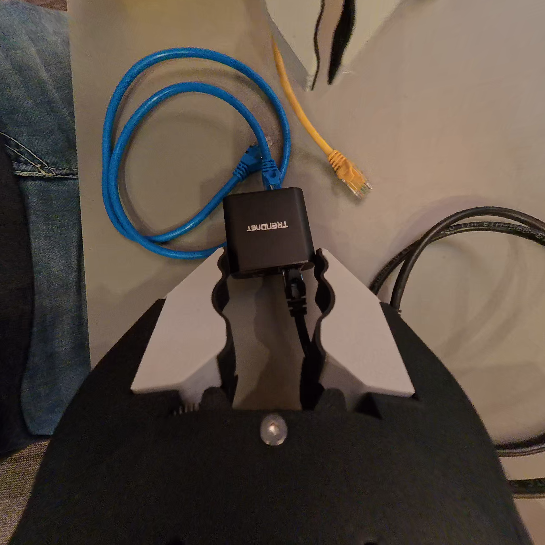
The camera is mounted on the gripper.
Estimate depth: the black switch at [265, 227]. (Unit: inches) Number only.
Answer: 5.5
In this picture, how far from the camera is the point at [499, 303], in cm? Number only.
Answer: 15.3
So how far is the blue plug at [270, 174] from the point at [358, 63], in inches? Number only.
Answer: 5.2
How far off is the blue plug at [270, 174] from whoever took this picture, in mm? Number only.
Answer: 154
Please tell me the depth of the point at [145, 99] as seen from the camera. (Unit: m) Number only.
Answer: 0.202
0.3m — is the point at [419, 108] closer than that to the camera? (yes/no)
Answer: yes
